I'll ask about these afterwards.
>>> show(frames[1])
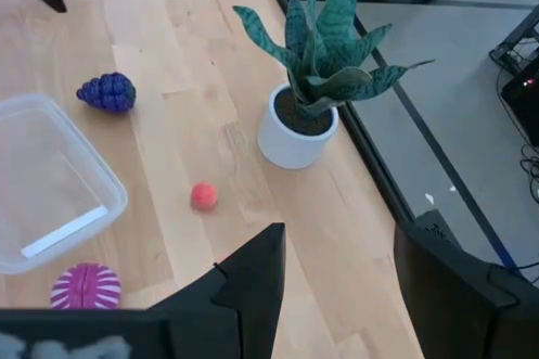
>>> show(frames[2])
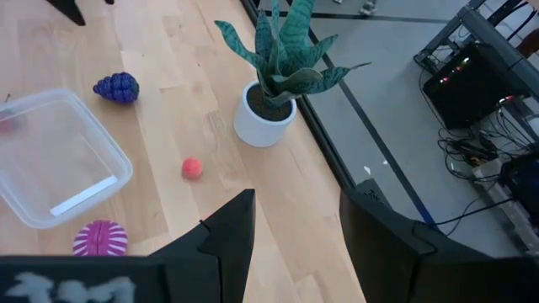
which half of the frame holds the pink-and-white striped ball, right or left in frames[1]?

left

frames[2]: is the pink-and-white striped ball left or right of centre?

left

